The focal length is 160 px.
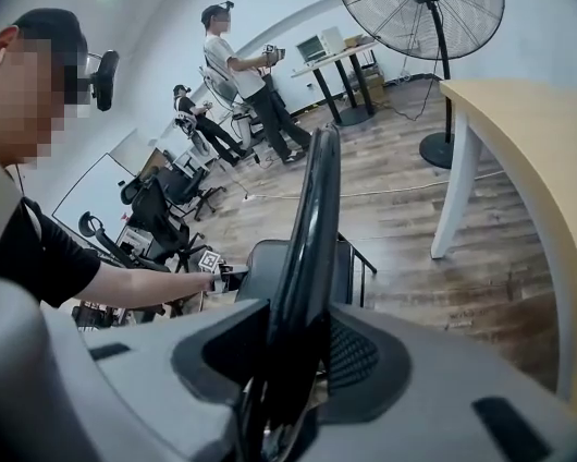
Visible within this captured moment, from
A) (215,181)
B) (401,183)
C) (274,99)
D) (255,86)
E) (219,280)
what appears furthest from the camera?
(215,181)

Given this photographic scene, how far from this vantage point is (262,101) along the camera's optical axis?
1313 mm

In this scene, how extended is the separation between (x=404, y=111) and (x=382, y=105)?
0.376m

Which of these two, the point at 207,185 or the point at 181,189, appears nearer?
the point at 181,189

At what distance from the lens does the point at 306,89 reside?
2.217 m

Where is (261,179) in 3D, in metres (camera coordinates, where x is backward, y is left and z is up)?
(-1.969, 0.335, 0.641)

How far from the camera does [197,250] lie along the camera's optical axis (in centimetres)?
173.1

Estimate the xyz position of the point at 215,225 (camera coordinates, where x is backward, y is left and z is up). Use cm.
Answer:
(-202.9, 94.9, 7.3)

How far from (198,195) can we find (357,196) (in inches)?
89.87

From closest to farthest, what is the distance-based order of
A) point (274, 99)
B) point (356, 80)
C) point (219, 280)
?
point (219, 280), point (274, 99), point (356, 80)

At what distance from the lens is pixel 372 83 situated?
5.309 ft

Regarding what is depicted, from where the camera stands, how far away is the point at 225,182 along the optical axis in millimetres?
2622

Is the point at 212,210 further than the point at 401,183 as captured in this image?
Yes

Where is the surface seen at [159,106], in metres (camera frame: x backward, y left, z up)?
(-2.591, 2.971, 2.788)

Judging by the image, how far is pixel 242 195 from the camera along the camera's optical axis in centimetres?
201.7

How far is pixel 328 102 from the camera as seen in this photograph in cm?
158.7

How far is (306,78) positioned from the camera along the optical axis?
205.6 cm

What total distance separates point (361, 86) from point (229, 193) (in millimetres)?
2166

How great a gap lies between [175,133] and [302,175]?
12.959 ft

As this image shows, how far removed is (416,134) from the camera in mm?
1042

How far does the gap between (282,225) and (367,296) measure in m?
0.839

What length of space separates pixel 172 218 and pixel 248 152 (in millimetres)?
1925

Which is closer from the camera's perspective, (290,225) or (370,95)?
(290,225)
